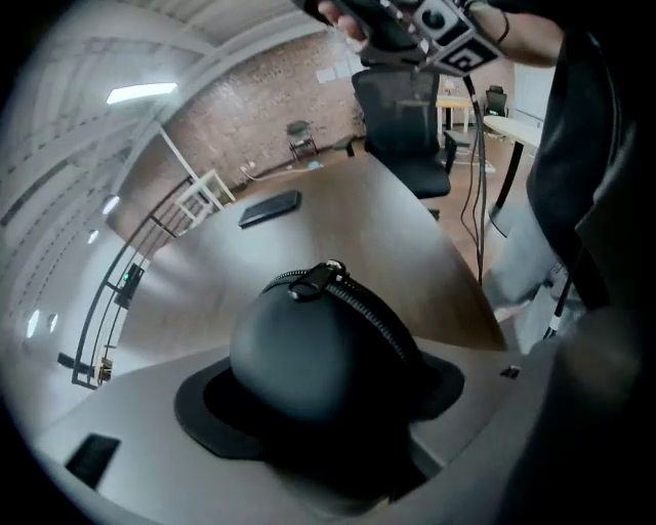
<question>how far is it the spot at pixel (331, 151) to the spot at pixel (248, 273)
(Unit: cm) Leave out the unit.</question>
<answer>337.6</answer>
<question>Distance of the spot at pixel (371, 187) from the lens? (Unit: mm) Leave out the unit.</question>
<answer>285</answer>
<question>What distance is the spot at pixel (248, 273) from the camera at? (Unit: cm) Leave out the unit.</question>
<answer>24.1</answer>
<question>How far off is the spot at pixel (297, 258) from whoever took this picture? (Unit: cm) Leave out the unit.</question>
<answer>22.6</answer>
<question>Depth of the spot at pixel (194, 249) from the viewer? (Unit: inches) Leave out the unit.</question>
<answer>15.0</answer>
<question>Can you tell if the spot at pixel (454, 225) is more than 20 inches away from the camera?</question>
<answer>yes</answer>
